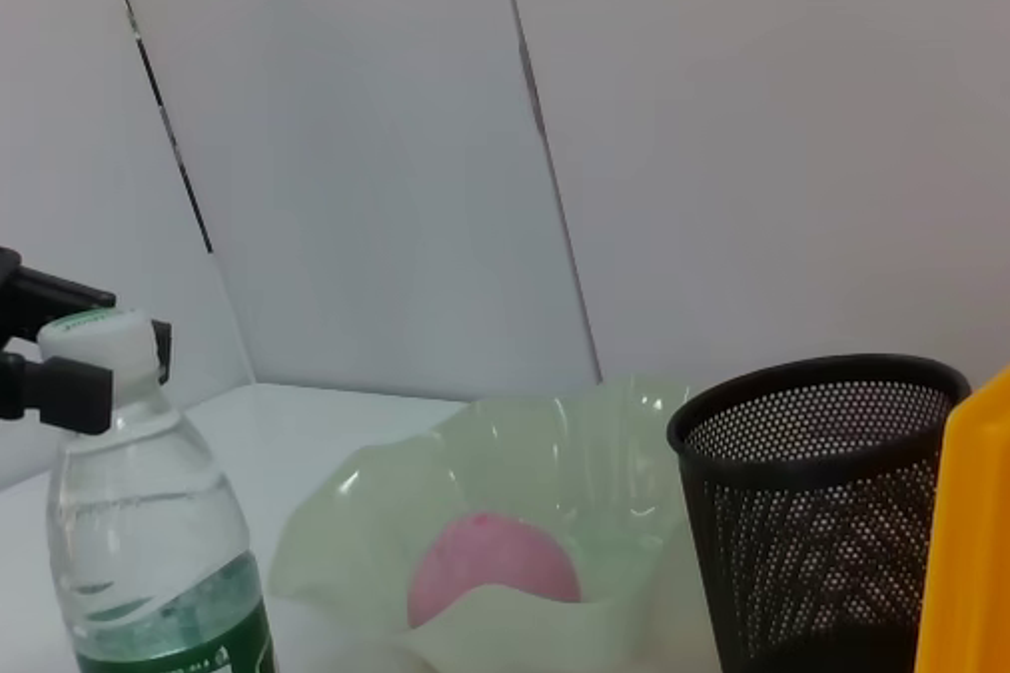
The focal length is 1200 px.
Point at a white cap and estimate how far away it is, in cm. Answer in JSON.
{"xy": [114, 342], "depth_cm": 34.4}
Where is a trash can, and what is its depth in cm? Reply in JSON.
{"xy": [779, 432], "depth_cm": 38.1}
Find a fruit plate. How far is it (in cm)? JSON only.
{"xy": [579, 468], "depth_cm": 56.3}
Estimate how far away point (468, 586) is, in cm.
45.1
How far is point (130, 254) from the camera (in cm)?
93.9
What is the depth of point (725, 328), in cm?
63.0
